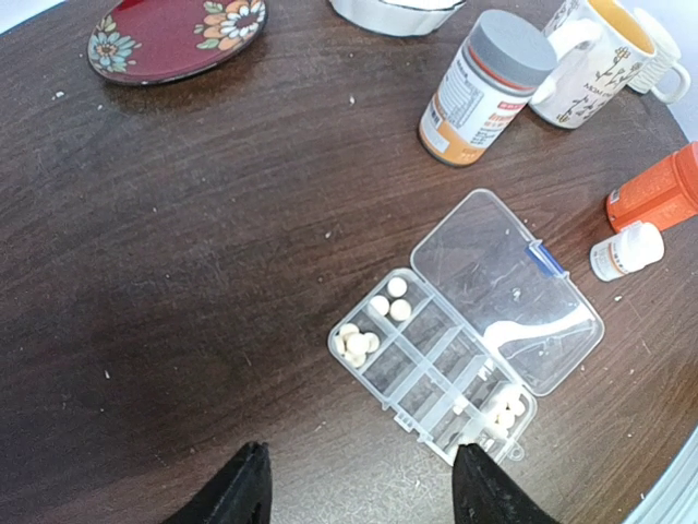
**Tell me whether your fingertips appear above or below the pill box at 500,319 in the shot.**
below

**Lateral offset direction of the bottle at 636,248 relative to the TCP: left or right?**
right

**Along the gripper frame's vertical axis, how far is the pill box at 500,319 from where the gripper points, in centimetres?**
down 2.9 cm

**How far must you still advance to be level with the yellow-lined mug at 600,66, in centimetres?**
approx. 20.1 cm

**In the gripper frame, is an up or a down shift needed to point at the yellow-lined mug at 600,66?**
up

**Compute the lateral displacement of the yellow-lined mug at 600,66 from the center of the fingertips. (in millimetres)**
right 186 mm

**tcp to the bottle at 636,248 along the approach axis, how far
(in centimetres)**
approx. 14.4 cm

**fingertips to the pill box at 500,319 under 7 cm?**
no

